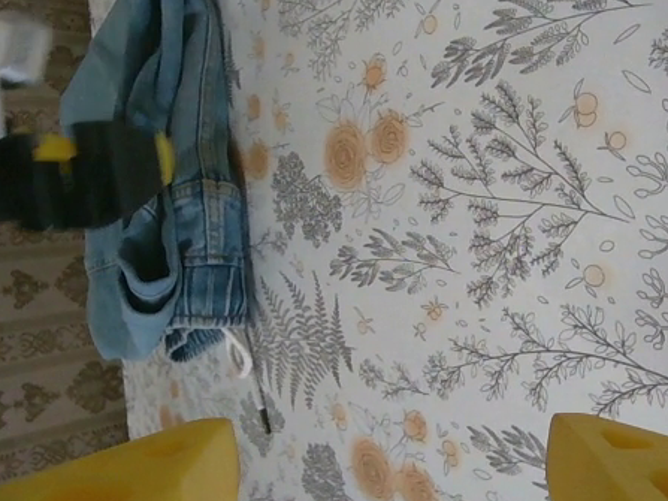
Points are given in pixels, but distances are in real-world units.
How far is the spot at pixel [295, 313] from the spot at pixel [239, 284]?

2.3 inches

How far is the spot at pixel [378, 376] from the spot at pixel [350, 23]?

8.2 inches

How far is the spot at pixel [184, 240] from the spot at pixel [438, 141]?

8.9 inches

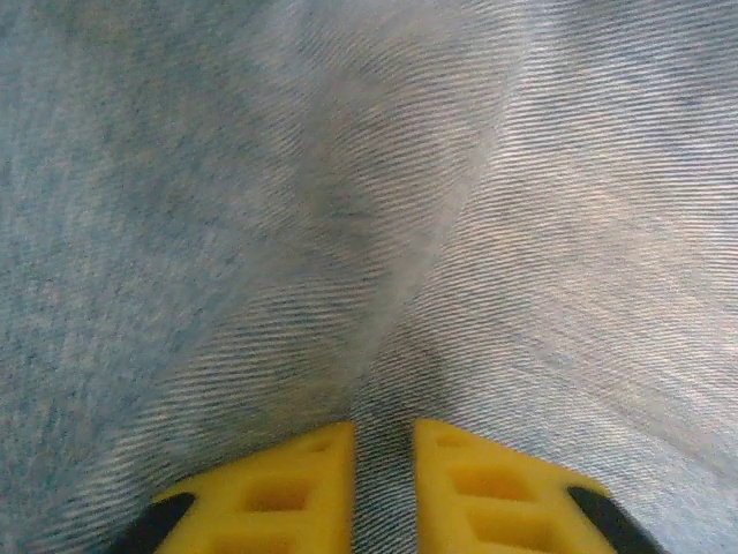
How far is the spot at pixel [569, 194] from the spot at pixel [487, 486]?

2.6 inches

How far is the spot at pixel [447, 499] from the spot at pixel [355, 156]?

2.6 inches

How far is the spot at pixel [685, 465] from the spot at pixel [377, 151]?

4.5 inches

